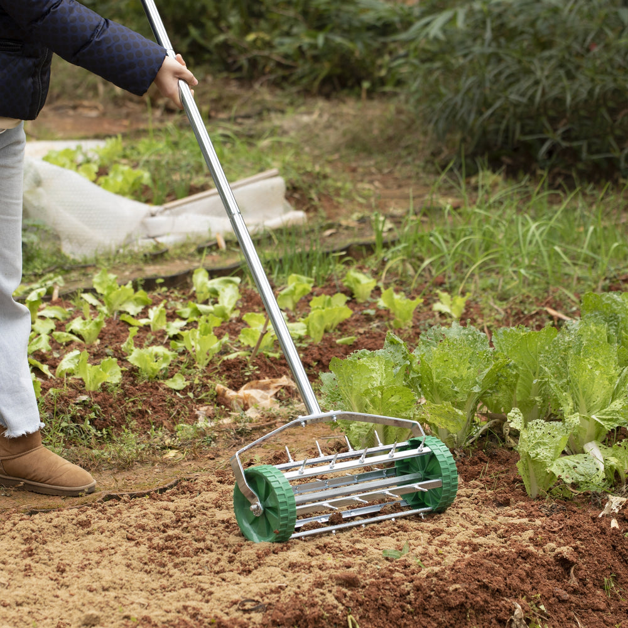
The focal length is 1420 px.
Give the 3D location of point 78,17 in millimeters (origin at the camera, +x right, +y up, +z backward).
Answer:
(-605, 761, -3654)

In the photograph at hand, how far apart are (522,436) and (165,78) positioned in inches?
55.3

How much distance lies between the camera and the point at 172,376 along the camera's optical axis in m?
5.75

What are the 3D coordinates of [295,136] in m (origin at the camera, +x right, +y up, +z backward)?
(-0.17, 1.65, -13.18)

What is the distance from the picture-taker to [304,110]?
48.4 feet

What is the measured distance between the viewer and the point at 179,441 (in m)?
4.97

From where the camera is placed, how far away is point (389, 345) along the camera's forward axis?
4.67m

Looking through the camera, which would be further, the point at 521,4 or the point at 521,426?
the point at 521,4

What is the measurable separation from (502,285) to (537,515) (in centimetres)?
368

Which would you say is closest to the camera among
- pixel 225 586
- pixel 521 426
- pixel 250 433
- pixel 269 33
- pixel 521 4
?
pixel 225 586

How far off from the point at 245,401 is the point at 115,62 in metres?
2.01

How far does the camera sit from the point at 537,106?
1087 centimetres

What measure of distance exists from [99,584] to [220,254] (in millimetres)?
5312

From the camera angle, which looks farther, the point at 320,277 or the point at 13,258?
the point at 320,277

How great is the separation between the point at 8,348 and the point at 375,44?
11.6 metres

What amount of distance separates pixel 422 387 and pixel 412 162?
8.33 metres

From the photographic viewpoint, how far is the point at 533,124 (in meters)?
11.3

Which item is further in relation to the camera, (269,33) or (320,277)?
(269,33)

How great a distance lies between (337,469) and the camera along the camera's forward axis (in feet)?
11.2

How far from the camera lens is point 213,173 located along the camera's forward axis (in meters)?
4.16

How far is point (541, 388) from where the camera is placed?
4.52 metres

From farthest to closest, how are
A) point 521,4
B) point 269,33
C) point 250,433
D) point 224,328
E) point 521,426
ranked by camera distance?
1. point 269,33
2. point 521,4
3. point 224,328
4. point 250,433
5. point 521,426

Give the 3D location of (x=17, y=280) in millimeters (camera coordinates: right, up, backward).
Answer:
(-882, 100, -4223)
